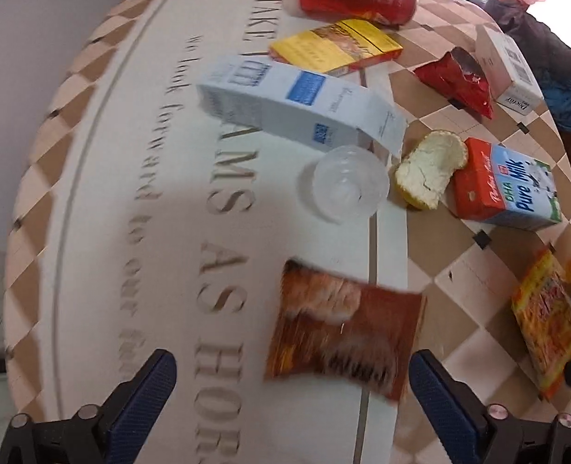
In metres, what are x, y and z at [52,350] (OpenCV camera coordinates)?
(-0.180, 0.082, 0.150)

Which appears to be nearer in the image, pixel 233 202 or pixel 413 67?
pixel 233 202

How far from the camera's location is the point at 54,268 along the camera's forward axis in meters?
0.167

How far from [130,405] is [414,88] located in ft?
0.869

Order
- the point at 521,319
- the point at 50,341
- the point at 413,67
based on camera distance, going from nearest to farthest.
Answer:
1. the point at 521,319
2. the point at 50,341
3. the point at 413,67

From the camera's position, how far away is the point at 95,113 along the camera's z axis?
20.3 cm

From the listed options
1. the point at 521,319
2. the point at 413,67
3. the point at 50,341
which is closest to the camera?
the point at 521,319

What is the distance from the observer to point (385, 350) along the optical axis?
130 mm

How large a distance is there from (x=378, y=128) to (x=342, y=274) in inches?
3.47

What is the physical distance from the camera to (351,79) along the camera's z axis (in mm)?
199

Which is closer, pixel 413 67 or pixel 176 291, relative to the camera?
pixel 176 291

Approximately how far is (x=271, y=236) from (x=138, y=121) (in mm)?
146

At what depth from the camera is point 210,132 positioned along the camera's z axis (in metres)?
0.188

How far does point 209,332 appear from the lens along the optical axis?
0.154 metres

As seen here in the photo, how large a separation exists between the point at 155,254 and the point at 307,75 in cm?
14.5

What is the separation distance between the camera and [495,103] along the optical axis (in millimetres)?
197

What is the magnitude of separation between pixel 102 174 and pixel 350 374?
0.712 ft

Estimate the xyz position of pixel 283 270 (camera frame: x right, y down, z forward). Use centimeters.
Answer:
(-0.1, 2.0, 14.7)

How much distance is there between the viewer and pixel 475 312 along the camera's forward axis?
15.1cm

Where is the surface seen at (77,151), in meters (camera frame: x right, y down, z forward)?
(-0.179, -0.076, 0.193)

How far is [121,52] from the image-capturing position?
22.5 cm

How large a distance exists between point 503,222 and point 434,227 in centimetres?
5.7
